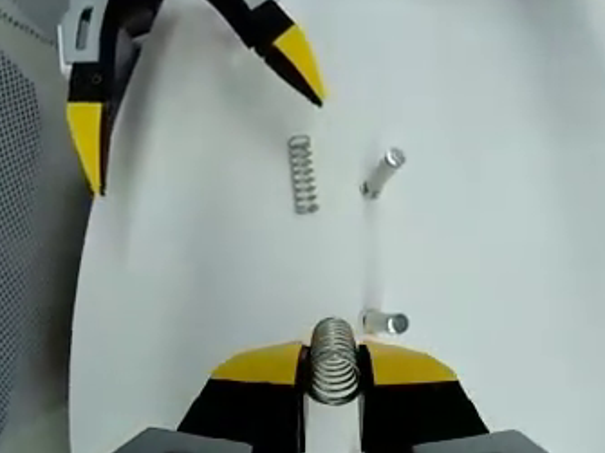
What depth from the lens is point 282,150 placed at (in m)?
0.263

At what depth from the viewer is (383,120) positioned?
27.6cm

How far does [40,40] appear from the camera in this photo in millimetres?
200

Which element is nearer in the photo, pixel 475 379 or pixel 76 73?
pixel 76 73

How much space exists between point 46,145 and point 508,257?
0.352 meters

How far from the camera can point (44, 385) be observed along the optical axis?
0.753ft

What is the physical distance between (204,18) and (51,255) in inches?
9.13

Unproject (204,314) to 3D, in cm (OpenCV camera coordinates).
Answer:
(-6.2, 5.7, 23.4)

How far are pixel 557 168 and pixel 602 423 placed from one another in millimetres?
242

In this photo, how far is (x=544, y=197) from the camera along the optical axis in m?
0.273

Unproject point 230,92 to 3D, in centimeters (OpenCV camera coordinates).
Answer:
(-5.5, -9.9, 27.1)

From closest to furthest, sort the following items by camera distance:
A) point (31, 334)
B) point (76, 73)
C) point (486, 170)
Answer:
point (76, 73), point (31, 334), point (486, 170)

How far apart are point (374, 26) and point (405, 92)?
0.240ft

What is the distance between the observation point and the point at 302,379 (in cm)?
10.4

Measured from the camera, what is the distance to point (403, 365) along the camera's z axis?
9.3cm

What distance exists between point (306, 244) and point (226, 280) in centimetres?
5.6

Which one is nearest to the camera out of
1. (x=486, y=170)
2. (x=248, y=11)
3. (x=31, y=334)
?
(x=248, y=11)

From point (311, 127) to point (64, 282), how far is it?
230mm

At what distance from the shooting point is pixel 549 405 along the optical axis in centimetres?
23.3

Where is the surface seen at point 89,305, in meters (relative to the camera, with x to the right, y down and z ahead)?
(-0.144, 0.057, 0.228)

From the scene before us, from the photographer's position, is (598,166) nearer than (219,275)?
No

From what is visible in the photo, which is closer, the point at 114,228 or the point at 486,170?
the point at 114,228

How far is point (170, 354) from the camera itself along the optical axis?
0.226 m
